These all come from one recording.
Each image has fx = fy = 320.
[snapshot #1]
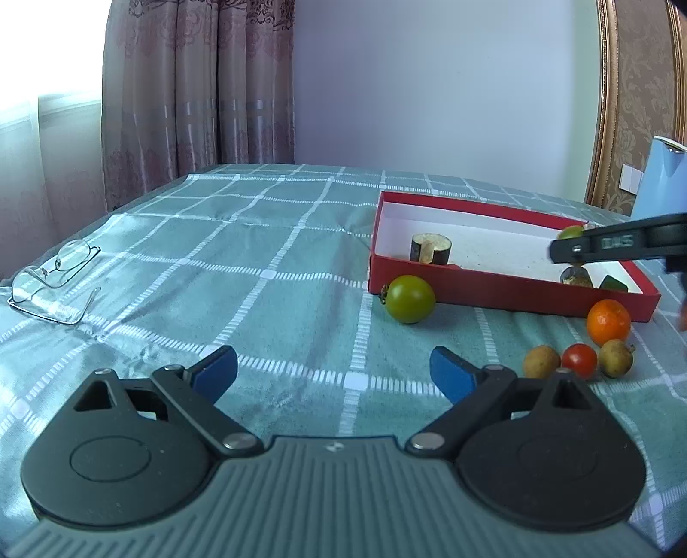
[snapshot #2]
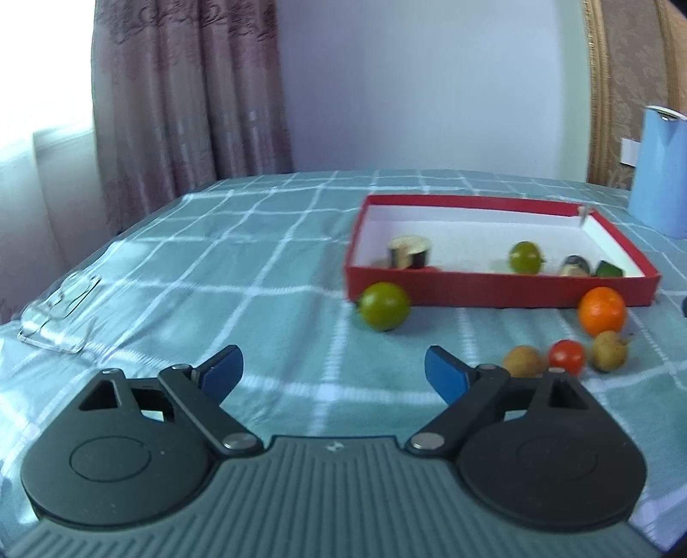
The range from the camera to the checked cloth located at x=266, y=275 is 0.31 meters.
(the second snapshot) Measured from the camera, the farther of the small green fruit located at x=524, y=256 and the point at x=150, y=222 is the point at x=150, y=222.
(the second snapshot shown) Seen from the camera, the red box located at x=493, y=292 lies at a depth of 0.23 meters.
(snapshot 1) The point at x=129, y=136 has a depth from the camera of 0.70 meters.
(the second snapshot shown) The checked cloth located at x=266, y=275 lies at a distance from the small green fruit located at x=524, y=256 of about 0.24 meters.
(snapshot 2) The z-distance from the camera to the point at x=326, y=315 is 0.25 meters.
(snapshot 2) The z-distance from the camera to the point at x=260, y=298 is 0.27 meters.
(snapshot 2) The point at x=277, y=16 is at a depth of 1.05 meters.
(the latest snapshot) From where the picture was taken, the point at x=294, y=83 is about 1.19 meters away.
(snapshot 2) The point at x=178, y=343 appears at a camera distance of 0.22 meters.
